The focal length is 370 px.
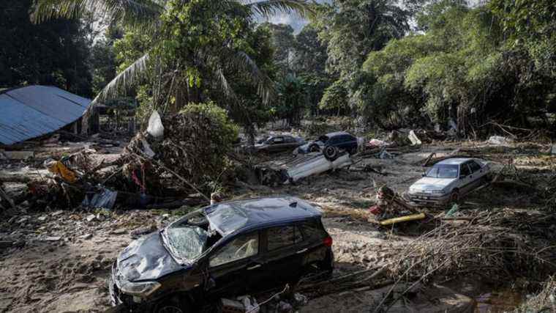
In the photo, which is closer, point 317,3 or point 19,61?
point 317,3

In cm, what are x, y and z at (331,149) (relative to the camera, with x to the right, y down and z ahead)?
(217, -27, 1477)

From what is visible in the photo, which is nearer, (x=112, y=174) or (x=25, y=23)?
(x=112, y=174)

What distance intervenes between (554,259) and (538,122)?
2069 cm

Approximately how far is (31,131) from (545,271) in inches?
1028

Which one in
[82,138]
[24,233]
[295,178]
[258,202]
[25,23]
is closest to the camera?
[258,202]

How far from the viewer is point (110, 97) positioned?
13523mm

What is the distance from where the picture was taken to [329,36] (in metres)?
39.6

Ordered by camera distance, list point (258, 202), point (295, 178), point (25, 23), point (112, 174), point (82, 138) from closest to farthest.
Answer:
point (258, 202)
point (112, 174)
point (295, 178)
point (82, 138)
point (25, 23)

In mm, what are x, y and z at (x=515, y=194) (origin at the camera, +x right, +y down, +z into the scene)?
(7510, 1204, 11570)

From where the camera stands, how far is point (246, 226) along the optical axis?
17.1ft

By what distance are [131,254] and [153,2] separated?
37.0ft

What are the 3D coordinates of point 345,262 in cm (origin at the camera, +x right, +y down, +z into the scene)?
(130, 203, 705)

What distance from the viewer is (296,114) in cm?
3844

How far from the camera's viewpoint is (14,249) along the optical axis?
7414 millimetres

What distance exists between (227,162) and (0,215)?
6.60 m

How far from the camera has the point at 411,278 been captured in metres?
6.30

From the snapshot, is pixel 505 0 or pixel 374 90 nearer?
pixel 505 0

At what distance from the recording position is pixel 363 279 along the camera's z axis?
614 cm

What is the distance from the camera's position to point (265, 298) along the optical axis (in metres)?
5.36

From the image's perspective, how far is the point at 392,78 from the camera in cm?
2802

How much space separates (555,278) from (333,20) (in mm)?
35093

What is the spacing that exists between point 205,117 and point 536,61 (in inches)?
667
